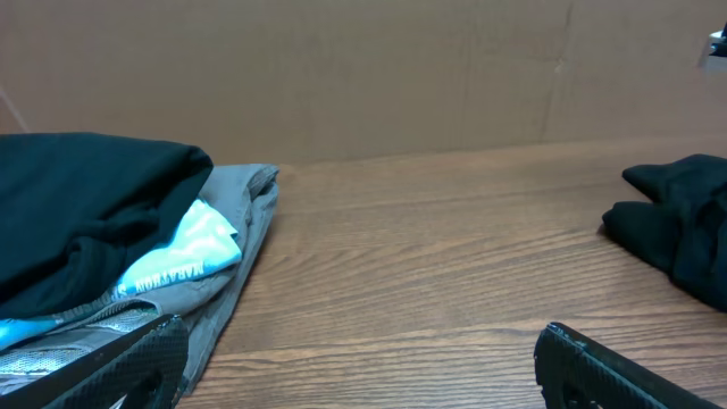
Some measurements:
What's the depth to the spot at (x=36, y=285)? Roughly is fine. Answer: I'd say 23 cm.
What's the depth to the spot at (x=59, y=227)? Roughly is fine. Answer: I'd say 26 cm.
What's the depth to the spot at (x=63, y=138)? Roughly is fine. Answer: I'd say 33 cm.
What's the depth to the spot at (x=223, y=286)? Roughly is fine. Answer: I'd say 31 cm.
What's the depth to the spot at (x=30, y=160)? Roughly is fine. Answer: I'd say 30 cm.
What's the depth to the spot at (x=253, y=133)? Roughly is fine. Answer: I'd say 58 cm.
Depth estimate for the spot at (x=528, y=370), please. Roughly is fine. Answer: 27 cm or so.
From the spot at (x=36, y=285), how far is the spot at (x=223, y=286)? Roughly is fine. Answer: roughly 12 cm
